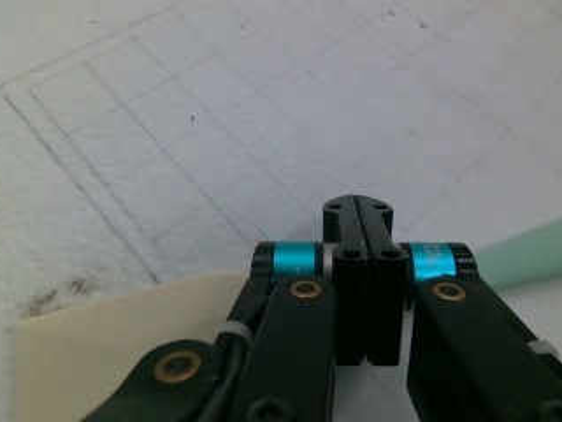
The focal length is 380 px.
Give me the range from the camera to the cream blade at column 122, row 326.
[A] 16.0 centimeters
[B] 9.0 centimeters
[B] 9.0 centimeters

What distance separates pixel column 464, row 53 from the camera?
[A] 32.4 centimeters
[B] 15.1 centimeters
[B] 15.1 centimeters

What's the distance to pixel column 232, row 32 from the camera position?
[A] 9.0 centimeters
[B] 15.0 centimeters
[B] 15.0 centimeters

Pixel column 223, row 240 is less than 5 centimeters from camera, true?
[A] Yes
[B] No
[B] No

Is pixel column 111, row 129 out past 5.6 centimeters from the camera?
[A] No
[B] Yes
[B] Yes

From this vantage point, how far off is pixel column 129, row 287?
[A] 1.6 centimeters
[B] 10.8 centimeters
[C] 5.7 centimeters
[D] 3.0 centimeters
[B] 10.8 centimeters

